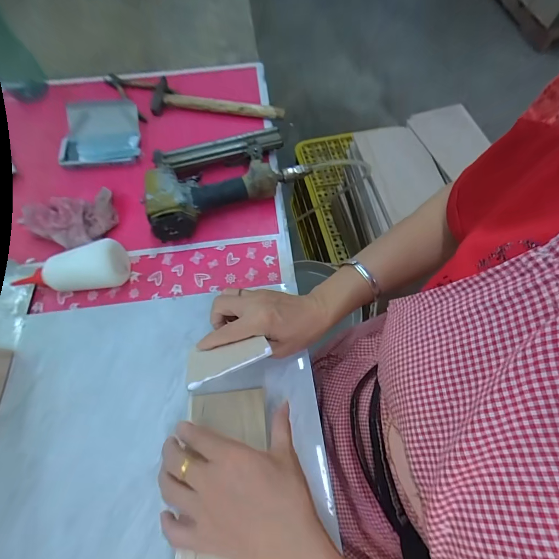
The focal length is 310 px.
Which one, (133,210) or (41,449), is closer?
(41,449)

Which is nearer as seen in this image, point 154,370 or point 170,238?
point 154,370

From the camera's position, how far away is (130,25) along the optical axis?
66.7 centimetres

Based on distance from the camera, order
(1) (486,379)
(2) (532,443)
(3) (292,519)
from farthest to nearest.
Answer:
(3) (292,519), (1) (486,379), (2) (532,443)

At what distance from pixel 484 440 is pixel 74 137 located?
70.2 centimetres

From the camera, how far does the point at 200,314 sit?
0.412 metres

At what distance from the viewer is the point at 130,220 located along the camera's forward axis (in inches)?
19.69

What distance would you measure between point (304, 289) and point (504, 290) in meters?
0.649

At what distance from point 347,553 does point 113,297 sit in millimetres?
435

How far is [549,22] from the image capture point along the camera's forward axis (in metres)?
1.612

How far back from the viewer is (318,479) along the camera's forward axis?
34.2 centimetres

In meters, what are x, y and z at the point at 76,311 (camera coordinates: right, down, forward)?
(-0.272, 0.043, 0.415)

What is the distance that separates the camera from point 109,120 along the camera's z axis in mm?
559

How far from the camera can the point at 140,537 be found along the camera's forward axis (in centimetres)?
32.7

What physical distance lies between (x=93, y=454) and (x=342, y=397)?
0.980ft

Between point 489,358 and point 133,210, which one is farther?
point 133,210

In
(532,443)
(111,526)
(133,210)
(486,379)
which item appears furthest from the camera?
(133,210)

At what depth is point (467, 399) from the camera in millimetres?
181

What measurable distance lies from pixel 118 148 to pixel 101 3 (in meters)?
0.370

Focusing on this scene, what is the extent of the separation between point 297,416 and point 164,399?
0.162 m

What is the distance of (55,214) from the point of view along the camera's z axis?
18.18 inches

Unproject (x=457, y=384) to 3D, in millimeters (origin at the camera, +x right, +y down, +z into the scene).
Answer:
(108, 64, 187)

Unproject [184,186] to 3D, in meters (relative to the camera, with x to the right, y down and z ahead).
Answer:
(-0.140, -0.138, 0.459)
